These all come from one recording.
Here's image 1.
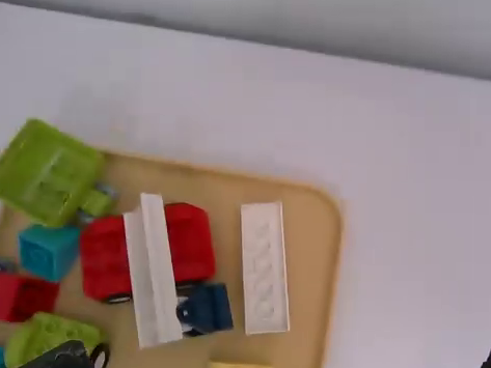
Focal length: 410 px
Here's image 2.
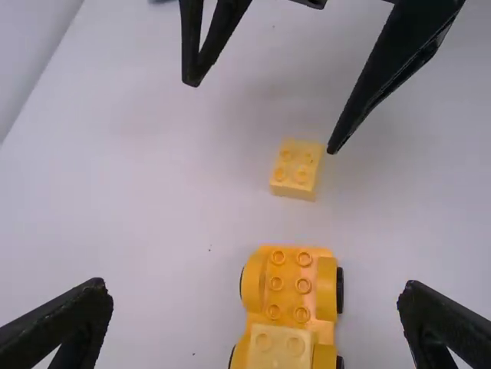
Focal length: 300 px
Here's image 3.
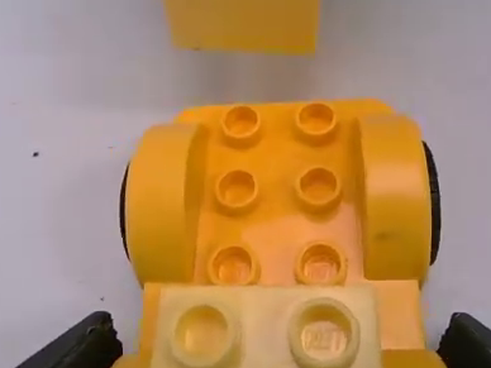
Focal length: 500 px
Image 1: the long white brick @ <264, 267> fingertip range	20.8 centimetres
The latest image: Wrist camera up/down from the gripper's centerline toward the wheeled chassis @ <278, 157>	Up
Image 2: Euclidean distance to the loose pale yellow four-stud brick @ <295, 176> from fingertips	12.7 centimetres
